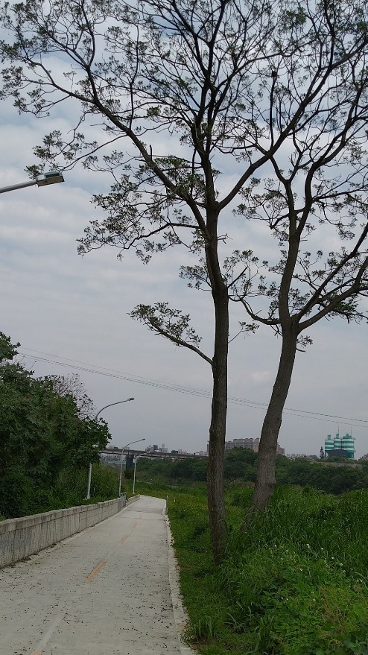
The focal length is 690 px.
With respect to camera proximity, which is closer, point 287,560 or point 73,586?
point 287,560

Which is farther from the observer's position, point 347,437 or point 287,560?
point 347,437

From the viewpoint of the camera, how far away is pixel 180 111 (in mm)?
15048

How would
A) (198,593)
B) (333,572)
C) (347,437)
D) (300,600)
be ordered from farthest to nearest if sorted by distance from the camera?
1. (347,437)
2. (198,593)
3. (333,572)
4. (300,600)

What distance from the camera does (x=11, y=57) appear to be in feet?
48.2

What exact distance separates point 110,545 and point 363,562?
45.6 ft

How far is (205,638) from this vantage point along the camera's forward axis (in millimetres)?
8772

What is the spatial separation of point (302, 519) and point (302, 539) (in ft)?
4.83

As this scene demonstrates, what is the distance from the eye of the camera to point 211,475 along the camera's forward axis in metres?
14.7

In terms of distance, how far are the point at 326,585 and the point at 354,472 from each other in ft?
52.9

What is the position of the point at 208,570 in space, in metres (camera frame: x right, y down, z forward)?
(0.51, 5.00, 14.29)

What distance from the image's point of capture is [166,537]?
28274 millimetres

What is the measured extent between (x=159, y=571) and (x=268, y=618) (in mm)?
8799

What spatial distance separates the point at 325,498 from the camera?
1654cm

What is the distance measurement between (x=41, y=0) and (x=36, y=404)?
956 cm

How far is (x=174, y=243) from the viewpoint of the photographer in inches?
632

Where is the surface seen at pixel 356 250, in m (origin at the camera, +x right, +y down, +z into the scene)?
(3.97, -1.78, 16.06)

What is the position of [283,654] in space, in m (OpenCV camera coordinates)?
(0.94, 3.11, 6.60)

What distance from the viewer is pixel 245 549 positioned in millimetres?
12553

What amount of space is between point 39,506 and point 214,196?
1210 cm

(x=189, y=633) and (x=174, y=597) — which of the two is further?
(x=174, y=597)

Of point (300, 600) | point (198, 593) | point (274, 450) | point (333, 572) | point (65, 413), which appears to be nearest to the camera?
point (300, 600)

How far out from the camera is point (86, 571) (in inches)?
590
